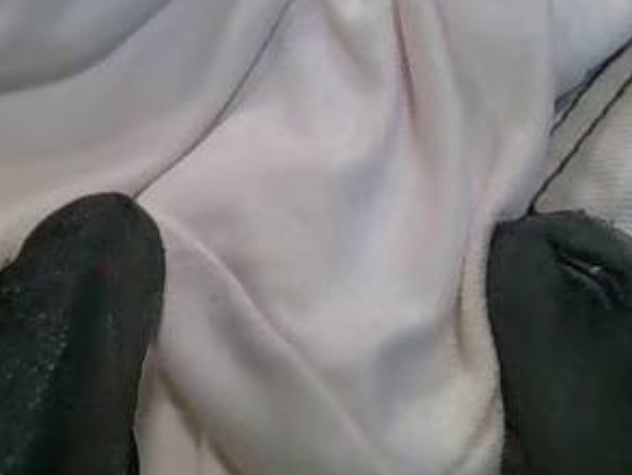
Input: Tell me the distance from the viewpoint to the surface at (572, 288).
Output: Close to 8.6 cm.
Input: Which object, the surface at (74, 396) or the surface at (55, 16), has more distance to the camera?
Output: The farther one is the surface at (55, 16).
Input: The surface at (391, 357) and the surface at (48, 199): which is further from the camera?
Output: That would be the surface at (48, 199).
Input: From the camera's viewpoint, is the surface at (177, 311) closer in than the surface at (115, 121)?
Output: Yes.
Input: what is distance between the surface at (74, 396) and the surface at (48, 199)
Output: Looks like 5.5 cm.
